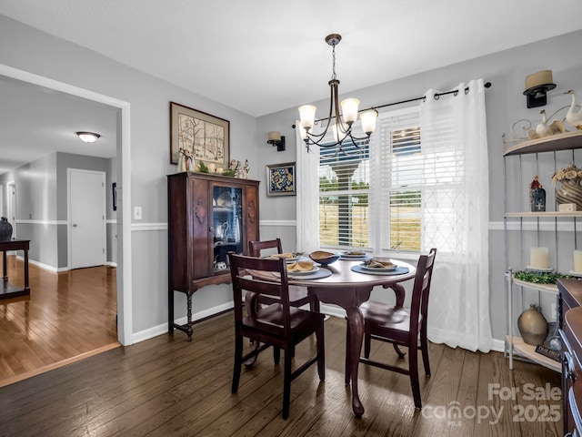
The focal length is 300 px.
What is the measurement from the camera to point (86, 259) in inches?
249

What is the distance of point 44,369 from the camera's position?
7.11 feet

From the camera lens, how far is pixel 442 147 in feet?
8.62

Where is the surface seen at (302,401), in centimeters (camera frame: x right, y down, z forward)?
(7, 111, 179)

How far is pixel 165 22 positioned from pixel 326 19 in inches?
43.2

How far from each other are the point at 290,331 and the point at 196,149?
2.29 meters

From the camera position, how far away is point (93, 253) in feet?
21.1

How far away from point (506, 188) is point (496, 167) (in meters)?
0.19

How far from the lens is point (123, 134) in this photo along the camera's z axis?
2.58 metres

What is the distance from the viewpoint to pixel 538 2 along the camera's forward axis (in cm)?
187

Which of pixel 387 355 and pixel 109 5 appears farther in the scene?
pixel 387 355

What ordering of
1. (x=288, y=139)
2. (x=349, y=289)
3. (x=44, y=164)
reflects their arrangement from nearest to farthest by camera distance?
1. (x=349, y=289)
2. (x=288, y=139)
3. (x=44, y=164)

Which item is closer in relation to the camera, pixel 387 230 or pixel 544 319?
pixel 544 319

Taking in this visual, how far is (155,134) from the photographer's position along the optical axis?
9.27 feet

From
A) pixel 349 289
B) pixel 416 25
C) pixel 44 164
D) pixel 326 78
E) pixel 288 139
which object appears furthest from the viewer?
pixel 44 164

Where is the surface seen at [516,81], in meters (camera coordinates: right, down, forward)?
(1.81, -1.10, 2.38)

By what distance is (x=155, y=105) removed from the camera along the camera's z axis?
9.27ft

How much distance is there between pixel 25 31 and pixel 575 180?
12.7 feet

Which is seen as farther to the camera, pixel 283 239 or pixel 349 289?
pixel 283 239

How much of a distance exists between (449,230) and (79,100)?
3.26m

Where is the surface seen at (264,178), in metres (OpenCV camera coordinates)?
(-0.35, -0.52, 3.91)

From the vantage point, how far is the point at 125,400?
71.4 inches

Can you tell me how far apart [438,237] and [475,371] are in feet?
3.50
